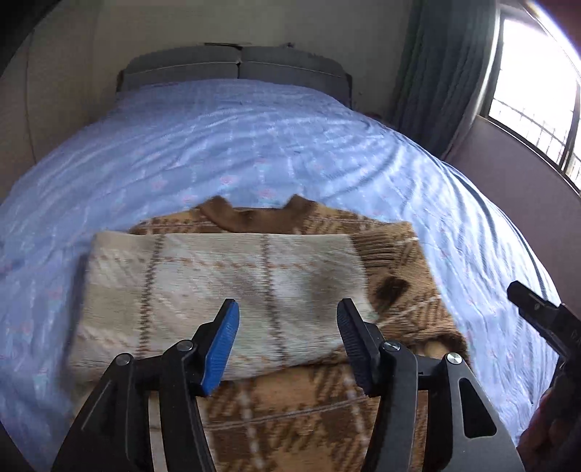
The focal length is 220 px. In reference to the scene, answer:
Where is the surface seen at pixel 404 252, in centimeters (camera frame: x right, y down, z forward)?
(13.0, 0.8, 22.4)

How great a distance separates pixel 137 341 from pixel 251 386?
0.09 m

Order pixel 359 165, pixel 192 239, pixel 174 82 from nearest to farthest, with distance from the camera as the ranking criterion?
pixel 192 239
pixel 359 165
pixel 174 82

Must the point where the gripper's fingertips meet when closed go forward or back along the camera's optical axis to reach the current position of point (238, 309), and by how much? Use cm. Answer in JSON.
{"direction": "back", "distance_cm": 1.9}

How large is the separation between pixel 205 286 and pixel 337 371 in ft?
0.41

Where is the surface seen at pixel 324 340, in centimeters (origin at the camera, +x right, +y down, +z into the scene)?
(2.8, 7.3, 15.8)

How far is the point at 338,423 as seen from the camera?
12.5 cm

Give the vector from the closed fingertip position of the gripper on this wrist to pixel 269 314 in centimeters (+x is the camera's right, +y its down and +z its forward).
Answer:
(-1.4, 1.8, 3.5)

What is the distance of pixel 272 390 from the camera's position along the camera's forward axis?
138 millimetres

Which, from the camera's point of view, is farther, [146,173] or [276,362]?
[146,173]

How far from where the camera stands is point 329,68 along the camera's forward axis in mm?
1366

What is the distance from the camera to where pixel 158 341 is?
0.13 meters

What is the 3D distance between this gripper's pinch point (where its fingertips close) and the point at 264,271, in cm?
6.1

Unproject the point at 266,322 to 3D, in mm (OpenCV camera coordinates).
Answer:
(-16, 58, 161)

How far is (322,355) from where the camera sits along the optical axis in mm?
151

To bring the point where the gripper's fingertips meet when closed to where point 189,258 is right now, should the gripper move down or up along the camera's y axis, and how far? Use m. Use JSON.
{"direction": "up", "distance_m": 0.024}

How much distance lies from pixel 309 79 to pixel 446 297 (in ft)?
5.65

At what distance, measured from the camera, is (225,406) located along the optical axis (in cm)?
12.4

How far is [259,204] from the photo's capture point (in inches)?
10.76

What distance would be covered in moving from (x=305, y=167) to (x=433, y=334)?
1.035 ft

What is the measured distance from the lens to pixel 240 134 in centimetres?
45.7

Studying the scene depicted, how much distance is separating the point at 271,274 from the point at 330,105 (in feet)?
4.12

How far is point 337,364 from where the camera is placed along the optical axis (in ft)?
0.52

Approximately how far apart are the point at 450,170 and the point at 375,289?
0.88m

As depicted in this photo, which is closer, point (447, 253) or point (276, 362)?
point (276, 362)

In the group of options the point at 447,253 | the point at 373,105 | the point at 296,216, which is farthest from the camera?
the point at 373,105
